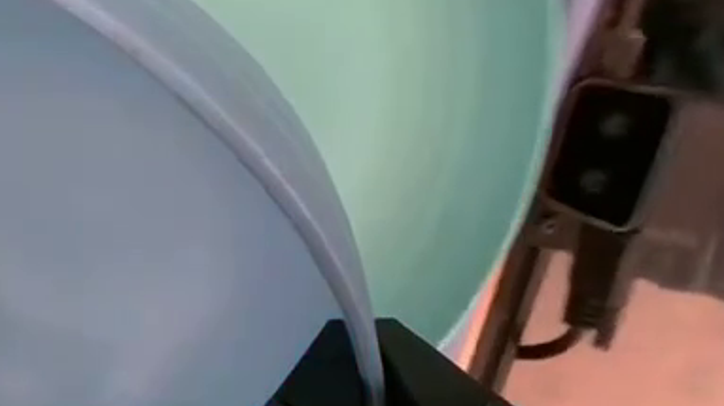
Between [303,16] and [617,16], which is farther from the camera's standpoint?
[617,16]

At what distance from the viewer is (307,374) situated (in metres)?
0.08

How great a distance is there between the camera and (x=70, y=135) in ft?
0.38

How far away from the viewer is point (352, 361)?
87mm

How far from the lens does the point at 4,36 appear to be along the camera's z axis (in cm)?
10.3

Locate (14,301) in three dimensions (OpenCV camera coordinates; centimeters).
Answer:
(-7.9, 2.2, 13.1)

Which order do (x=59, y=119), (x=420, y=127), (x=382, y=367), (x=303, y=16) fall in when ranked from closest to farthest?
(x=382, y=367) → (x=59, y=119) → (x=303, y=16) → (x=420, y=127)

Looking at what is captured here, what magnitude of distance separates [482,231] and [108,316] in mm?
125

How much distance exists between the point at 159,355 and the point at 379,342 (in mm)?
64

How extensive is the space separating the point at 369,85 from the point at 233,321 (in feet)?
0.32

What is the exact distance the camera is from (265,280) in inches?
4.77

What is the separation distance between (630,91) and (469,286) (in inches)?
3.10

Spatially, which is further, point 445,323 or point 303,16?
point 445,323

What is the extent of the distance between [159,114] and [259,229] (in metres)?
0.03

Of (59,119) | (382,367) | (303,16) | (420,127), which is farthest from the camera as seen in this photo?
(420,127)

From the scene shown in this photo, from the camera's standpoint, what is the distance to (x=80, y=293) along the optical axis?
0.13m

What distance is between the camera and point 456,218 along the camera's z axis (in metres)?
0.21

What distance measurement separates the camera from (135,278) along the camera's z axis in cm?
12.9

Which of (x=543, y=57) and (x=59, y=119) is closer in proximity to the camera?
(x=59, y=119)

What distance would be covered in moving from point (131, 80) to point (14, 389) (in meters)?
0.08

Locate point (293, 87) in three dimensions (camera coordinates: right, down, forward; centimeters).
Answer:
(-2.1, -3.5, 18.9)

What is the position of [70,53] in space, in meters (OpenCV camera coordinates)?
(-0.052, -0.027, 0.106)

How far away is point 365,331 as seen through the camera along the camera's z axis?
0.275 ft
